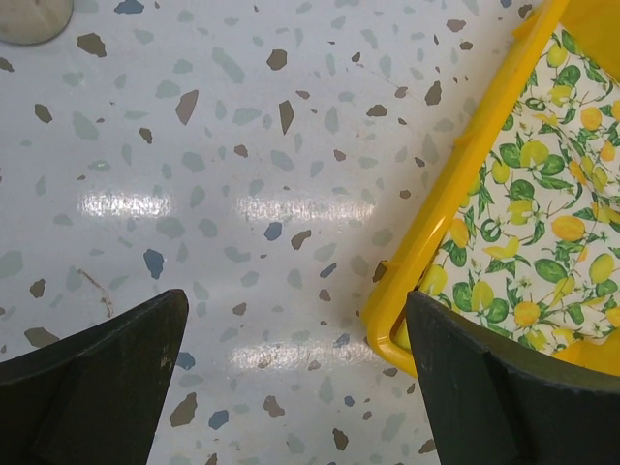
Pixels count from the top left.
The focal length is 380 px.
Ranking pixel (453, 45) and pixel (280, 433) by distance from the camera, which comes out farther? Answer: pixel (453, 45)
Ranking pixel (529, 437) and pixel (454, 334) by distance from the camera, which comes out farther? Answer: pixel (454, 334)
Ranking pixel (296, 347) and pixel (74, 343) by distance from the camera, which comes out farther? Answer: pixel (296, 347)
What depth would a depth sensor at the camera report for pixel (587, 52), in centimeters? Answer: 35.5
